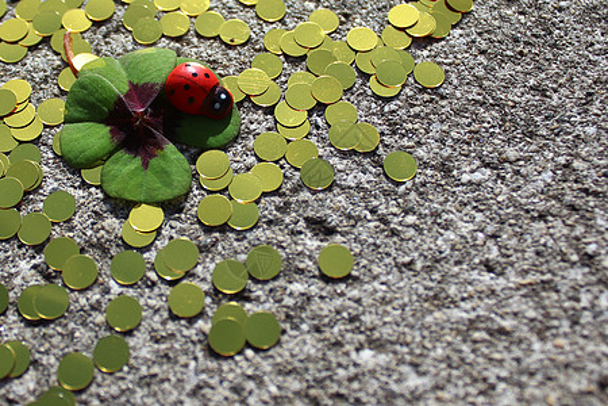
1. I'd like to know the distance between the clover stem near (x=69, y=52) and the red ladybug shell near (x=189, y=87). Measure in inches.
1.2 in
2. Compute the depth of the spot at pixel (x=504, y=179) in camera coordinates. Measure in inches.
5.8 in
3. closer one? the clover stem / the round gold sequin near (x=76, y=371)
the round gold sequin
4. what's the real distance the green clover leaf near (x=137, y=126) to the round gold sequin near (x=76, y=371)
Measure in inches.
1.8 in
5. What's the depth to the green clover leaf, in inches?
5.9 in
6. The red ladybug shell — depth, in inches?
5.8 in
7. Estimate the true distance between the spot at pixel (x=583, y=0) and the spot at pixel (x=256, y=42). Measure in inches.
2.6 in
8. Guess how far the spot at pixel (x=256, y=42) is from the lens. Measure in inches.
6.5 in
